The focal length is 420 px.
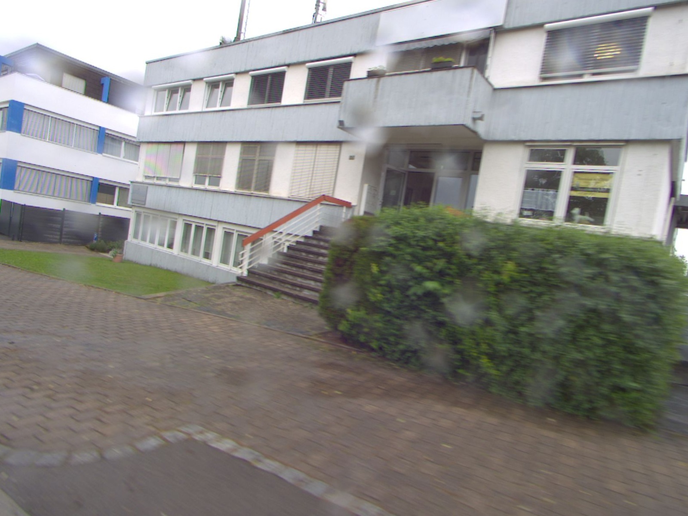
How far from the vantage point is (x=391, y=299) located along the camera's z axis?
599 cm

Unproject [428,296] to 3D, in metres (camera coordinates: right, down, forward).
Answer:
(1.16, 0.50, 5.74)

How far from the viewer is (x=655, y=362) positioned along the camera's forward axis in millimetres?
4565

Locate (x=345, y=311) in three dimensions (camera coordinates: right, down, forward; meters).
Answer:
(0.02, 0.78, 6.34)

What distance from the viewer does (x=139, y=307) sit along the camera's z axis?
7.96 m

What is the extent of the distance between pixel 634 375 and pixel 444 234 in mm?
2644

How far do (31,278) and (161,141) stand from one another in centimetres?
1279

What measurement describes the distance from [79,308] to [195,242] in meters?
12.7

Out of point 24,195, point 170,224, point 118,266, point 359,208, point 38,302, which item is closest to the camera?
point 38,302

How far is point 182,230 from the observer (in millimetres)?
20036

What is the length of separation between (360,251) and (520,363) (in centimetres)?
263

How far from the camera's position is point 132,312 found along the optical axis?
7.44 meters

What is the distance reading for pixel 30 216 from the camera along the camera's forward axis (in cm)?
2321

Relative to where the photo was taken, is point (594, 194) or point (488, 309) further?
point (594, 194)

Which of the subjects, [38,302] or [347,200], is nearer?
[38,302]

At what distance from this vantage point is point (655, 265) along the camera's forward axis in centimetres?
442

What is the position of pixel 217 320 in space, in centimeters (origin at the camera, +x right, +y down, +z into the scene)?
(-219, 105, 744)

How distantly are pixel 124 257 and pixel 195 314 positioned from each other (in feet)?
57.9

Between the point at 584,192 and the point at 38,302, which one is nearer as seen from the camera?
the point at 38,302

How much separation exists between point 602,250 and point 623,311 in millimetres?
690

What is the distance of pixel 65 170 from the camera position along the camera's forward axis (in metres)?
27.4

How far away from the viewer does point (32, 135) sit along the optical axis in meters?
26.1

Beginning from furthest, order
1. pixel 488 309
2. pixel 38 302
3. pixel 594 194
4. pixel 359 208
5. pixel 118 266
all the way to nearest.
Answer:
pixel 118 266, pixel 359 208, pixel 594 194, pixel 38 302, pixel 488 309
